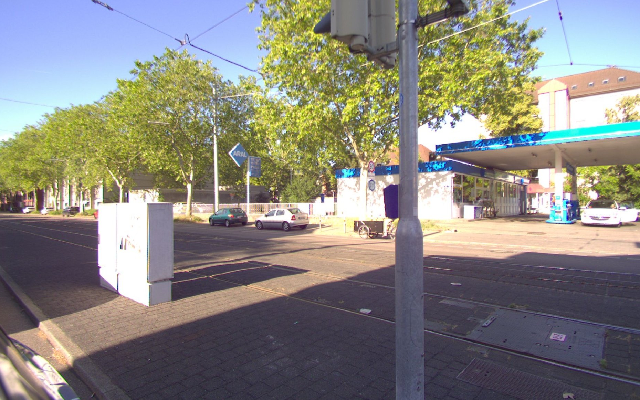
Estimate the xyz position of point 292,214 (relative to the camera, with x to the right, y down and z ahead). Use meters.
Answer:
(-1.73, 0.88, 21.25)

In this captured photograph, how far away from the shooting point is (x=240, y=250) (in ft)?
34.7

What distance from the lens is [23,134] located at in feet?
193

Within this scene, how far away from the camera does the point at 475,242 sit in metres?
14.1

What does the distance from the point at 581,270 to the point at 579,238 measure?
8.63 metres

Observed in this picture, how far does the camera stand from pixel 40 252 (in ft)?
35.0

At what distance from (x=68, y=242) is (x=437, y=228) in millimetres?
16880

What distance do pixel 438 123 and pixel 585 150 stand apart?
10.4m

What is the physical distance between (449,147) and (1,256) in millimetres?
22454

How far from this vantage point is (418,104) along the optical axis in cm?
195

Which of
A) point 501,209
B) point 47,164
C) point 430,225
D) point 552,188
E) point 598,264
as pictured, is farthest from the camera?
point 47,164

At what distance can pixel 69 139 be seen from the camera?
129 feet

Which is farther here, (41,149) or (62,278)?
(41,149)

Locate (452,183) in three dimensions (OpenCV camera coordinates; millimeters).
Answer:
(8827, -1041, 22980)

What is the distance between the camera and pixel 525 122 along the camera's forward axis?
48.7 metres

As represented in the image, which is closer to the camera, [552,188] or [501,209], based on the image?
[501,209]

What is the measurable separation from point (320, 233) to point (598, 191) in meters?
38.9

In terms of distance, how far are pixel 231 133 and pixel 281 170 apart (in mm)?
27760

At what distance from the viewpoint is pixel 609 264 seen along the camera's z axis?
7.82 metres

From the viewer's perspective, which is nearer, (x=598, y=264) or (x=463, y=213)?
(x=598, y=264)

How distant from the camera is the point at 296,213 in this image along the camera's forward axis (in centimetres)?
2138

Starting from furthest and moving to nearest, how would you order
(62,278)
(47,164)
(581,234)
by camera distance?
(47,164) > (581,234) > (62,278)

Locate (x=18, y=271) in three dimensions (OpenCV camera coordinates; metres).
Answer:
(-6.67, 1.53, 7.53)
